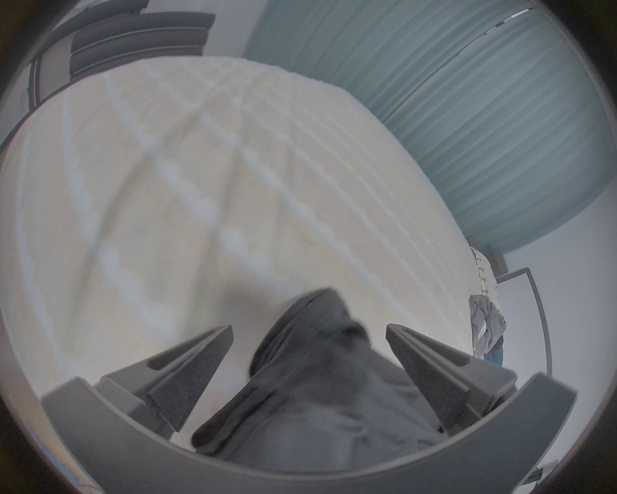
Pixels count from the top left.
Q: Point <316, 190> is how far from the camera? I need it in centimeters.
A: About 19cm.
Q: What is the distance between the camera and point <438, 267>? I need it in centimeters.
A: Roughly 34cm.
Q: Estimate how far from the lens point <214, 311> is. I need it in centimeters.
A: Looks like 10cm.
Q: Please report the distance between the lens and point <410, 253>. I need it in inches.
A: Depth: 11in.
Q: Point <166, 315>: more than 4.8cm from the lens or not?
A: Yep
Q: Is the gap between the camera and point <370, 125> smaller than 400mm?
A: Nope
